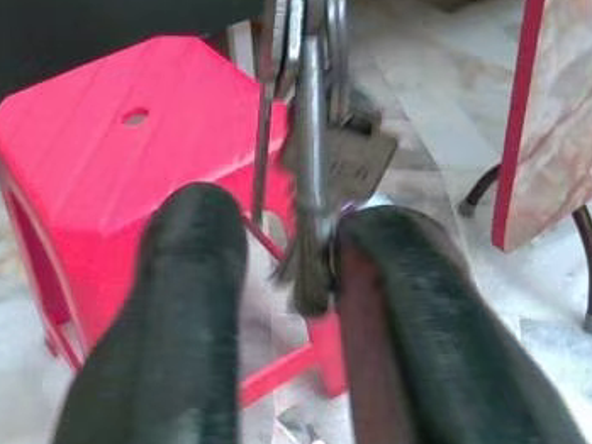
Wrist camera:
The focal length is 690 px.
sensor-to-keys at [309, 109] distance: 105 mm
the spot at pixel [297, 421] rearward offset from the spot at pixel [106, 146]: 282 mm
depth at the spot at pixel [0, 360]: 1004 mm
farther one between the spot at pixel [7, 112] and the spot at pixel [65, 417]: the spot at pixel [7, 112]
camera depth of the spot at pixel [139, 105]: 694 mm
the keys at [309, 109] → the spot at pixel [106, 146] length: 579 mm
the spot at pixel [374, 180] depth: 131 mm
